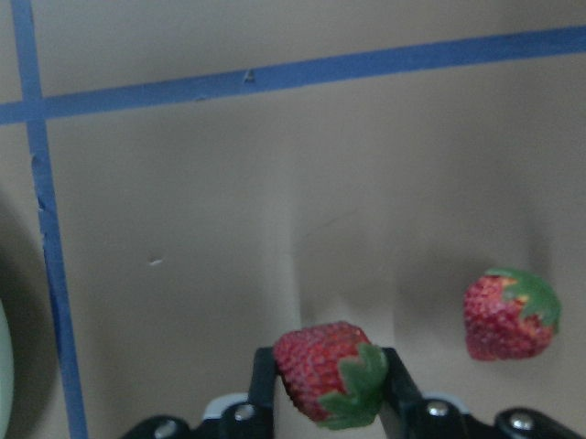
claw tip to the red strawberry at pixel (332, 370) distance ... 3.5 cm
